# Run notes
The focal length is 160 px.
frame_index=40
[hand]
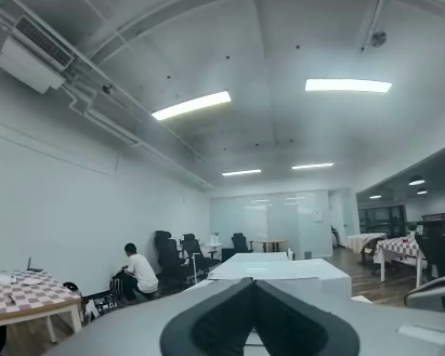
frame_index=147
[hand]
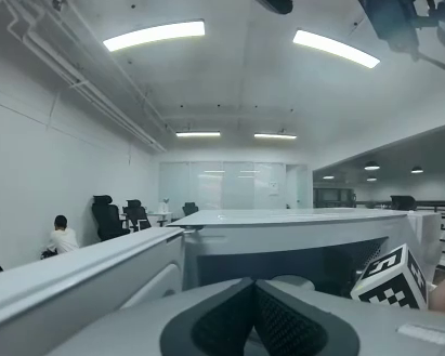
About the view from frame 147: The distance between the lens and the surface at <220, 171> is 5.85 m.
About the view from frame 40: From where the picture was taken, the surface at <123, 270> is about 2.67 m away.
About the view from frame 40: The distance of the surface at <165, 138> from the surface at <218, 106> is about 1.86 m.
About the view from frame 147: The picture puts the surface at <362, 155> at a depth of 3.24 m.
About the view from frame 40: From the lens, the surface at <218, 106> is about 3.67 m away.
